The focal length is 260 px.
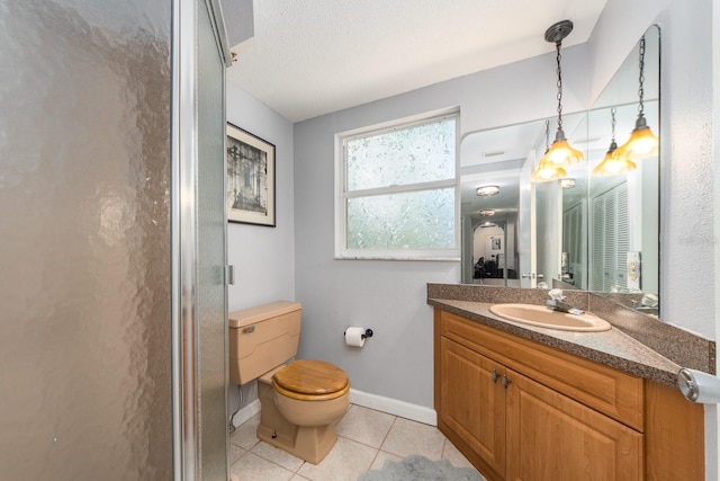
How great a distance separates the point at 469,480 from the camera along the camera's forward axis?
1.27 meters

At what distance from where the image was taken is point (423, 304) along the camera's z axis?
178cm

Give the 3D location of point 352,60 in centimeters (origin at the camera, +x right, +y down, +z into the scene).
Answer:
(-4, -105, 154)

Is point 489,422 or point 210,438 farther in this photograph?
point 489,422

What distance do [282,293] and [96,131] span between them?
179 centimetres

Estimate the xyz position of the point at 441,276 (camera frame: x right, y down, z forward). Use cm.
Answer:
(54, 24, 174)

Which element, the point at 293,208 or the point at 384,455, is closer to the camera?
the point at 384,455

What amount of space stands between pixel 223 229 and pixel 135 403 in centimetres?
65

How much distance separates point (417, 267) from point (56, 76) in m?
1.70

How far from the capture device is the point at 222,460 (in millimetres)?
885

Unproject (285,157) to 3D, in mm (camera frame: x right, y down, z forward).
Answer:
(-615, -684, 2170)

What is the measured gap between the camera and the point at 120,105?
0.47m

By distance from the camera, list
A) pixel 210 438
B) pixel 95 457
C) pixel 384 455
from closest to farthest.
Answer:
pixel 95 457, pixel 210 438, pixel 384 455

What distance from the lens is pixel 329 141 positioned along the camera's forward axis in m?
2.13

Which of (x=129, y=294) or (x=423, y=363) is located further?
(x=423, y=363)

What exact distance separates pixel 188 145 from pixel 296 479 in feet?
5.15

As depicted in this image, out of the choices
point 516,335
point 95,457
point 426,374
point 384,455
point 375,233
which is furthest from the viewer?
point 375,233

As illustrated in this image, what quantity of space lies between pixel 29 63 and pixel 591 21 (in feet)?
6.60

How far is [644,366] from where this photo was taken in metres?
0.74

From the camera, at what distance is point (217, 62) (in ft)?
3.01

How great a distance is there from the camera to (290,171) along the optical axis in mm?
2225

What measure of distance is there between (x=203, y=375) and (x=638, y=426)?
1.24 m

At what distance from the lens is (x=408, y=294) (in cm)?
182
